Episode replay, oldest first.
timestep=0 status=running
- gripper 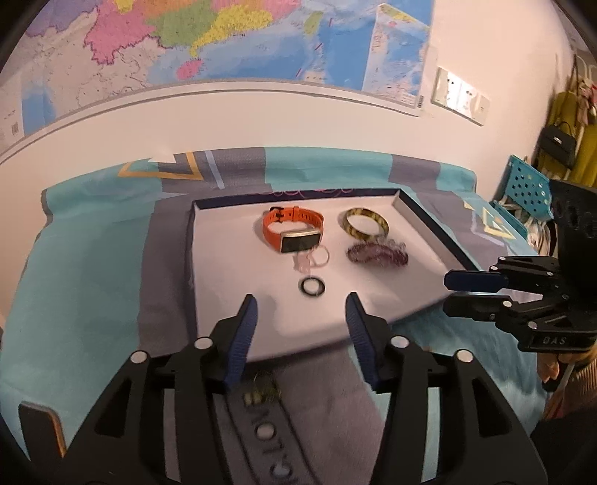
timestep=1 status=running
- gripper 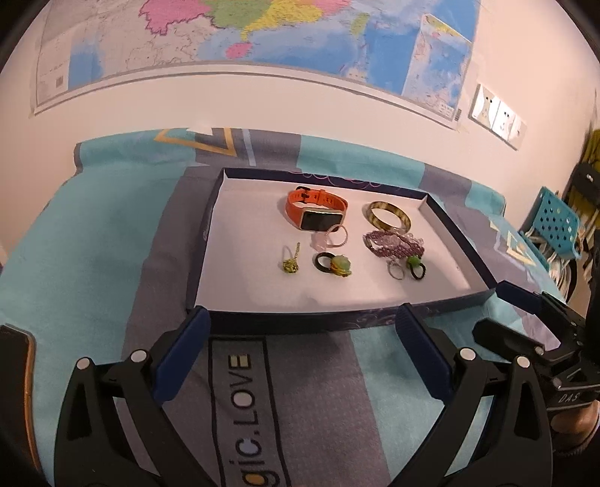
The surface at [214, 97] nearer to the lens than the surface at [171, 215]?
no
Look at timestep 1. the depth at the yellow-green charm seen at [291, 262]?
The yellow-green charm seen at [291, 262] lies at roughly 194 mm from the camera.
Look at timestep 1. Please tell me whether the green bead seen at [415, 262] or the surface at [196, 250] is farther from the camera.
Of the pair the green bead seen at [415, 262] and the surface at [196, 250], the one farther out is the green bead seen at [415, 262].
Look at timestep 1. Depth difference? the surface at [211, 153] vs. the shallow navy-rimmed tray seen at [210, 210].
With the shallow navy-rimmed tray seen at [210, 210] set to zero depth, the surface at [211, 153] sits at 134 mm.
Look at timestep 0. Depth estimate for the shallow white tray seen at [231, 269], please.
Relative to the camera, the shallow white tray seen at [231, 269] sits at a depth of 210 mm.
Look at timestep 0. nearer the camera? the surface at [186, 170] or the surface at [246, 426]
Between the surface at [186, 170] and the surface at [246, 426], the one that comes first in depth is the surface at [246, 426].
